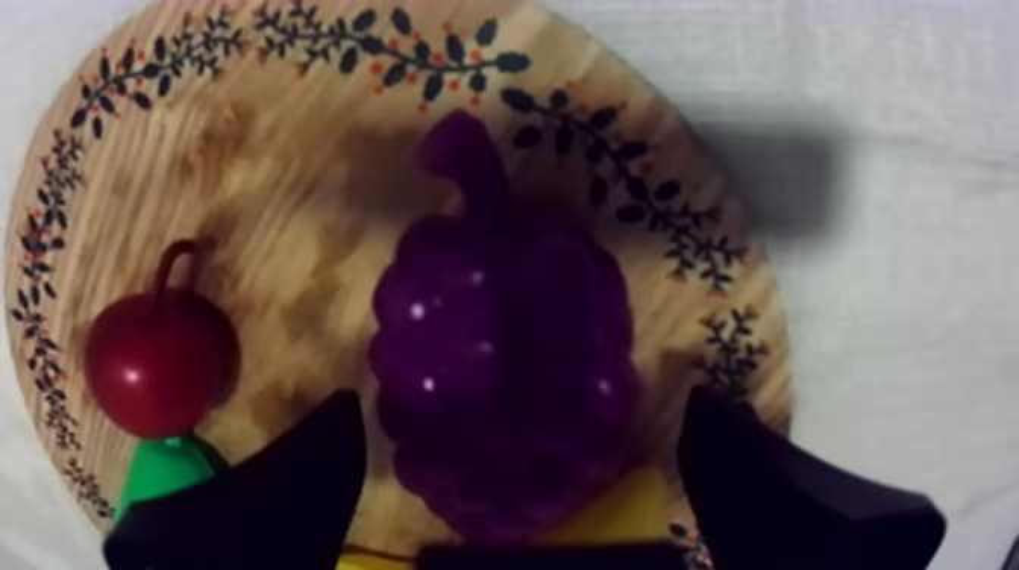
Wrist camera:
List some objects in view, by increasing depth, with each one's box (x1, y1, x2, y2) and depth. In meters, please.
purple toy grape bunch: [370, 112, 640, 544]; 0.129 m
red toy cherry: [85, 241, 240, 438]; 0.157 m
round wooden board: [6, 0, 790, 555]; 0.166 m
yellow plastic toy: [337, 467, 669, 570]; 0.170 m
green plastic toy: [114, 435, 229, 525]; 0.186 m

